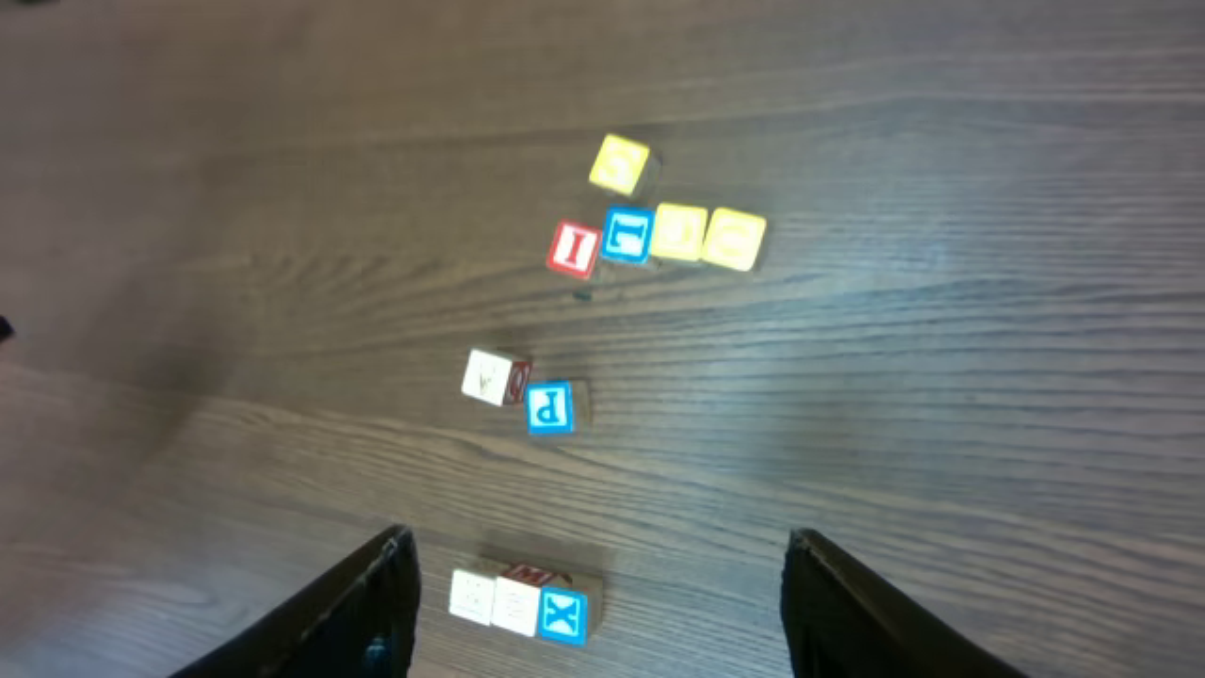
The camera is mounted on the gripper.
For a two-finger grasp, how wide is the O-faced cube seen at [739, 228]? Something like 1.1 in.
